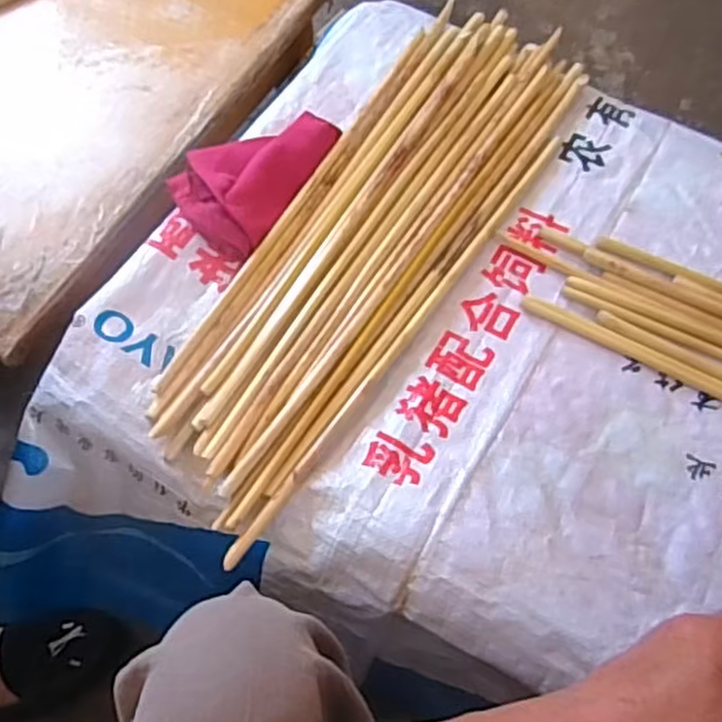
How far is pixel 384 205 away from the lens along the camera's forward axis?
0.58 m

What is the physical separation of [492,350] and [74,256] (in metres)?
0.38

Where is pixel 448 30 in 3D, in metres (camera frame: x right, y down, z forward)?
(0.080, -0.305, 0.674)

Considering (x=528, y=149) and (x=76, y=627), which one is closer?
(x=528, y=149)

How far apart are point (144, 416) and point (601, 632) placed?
13.18 inches

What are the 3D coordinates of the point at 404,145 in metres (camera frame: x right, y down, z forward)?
(0.036, -0.178, 0.603)

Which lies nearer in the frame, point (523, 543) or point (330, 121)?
point (523, 543)

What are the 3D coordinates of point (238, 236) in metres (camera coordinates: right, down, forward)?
(-0.094, -0.096, 0.564)

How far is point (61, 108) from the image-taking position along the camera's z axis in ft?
2.35

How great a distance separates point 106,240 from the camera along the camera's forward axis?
0.66m

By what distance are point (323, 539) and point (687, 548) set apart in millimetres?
240

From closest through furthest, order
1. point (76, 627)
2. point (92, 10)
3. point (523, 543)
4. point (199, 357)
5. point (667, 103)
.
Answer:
point (523, 543)
point (199, 357)
point (76, 627)
point (92, 10)
point (667, 103)

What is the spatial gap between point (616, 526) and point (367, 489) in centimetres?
16.9

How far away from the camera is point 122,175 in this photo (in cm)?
68.5

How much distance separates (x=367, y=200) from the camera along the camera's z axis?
22.82 inches

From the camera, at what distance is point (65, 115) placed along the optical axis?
713 mm

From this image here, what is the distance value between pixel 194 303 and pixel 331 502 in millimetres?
191

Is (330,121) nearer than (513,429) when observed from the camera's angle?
No

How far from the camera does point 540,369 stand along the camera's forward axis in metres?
0.55

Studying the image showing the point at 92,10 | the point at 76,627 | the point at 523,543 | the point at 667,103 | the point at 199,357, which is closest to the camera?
the point at 523,543

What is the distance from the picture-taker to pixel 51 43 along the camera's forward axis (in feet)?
2.46

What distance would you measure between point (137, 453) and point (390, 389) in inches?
7.29

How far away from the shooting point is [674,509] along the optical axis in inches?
19.51
